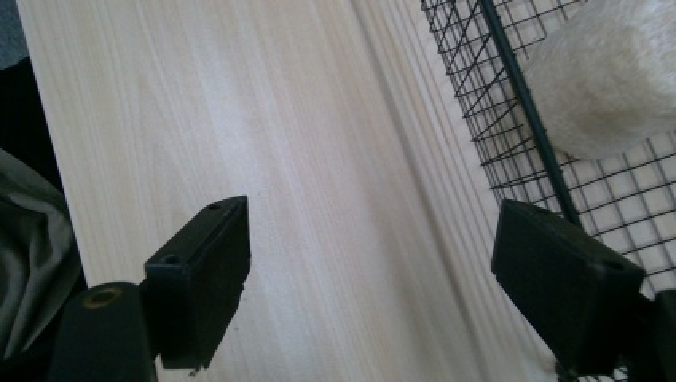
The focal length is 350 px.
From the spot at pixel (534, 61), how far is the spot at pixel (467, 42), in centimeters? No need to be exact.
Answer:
Straight line: 4 cm.
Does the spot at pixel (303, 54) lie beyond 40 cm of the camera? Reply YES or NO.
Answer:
NO.
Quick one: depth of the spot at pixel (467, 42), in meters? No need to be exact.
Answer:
It's about 0.19 m away.
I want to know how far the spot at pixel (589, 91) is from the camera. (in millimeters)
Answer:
I'd estimate 127 mm.
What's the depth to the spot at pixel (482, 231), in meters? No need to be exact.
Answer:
Depth: 0.18 m.
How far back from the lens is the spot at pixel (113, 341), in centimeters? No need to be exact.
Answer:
It's 5 cm away.
